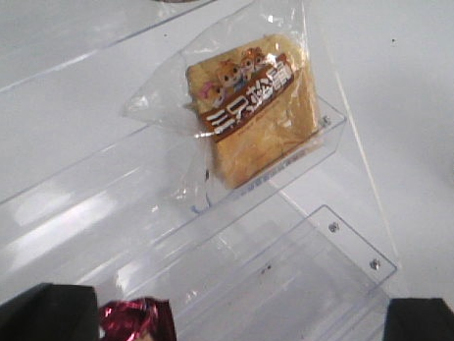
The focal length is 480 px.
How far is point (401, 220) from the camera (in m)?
0.433
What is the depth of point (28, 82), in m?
0.513
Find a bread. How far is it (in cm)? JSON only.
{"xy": [252, 92], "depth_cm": 26.7}
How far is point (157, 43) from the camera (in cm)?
55.9
